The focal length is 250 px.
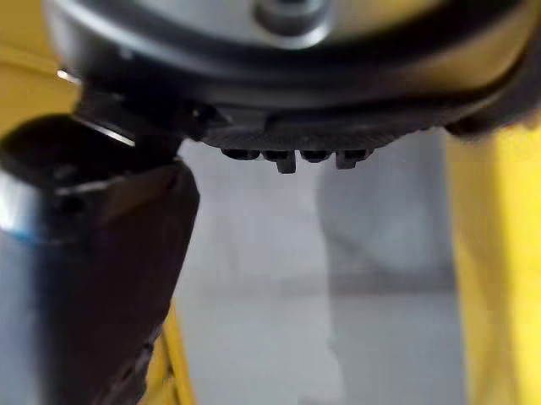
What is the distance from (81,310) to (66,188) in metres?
0.02

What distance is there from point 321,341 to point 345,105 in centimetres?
98.5

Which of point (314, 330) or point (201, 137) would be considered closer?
point (201, 137)

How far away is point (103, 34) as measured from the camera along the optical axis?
4.2cm

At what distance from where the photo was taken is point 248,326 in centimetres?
97.6

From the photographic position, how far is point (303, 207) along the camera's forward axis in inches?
33.38

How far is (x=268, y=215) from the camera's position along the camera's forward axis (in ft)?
2.90

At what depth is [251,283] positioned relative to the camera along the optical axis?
94.2cm

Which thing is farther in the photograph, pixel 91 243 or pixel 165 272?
pixel 165 272

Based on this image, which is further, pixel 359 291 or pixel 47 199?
pixel 359 291

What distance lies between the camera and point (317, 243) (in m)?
0.85

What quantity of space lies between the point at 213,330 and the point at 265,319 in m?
0.24

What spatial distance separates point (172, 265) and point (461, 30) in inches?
2.98

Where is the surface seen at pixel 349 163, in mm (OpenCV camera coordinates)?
(30, -20, 105)

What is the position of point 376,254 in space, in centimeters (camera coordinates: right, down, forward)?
(32.1, 13.8, 81.3)

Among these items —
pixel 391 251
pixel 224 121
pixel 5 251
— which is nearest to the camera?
pixel 5 251

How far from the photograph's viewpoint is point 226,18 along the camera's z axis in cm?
4.4

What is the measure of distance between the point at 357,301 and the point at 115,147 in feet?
3.00

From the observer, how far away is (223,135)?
0.07 m

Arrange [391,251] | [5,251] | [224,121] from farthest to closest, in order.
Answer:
[391,251], [224,121], [5,251]

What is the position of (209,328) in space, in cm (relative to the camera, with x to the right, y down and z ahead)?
(-27.0, 47.3, 102.8)

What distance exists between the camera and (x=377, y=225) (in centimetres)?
80.0
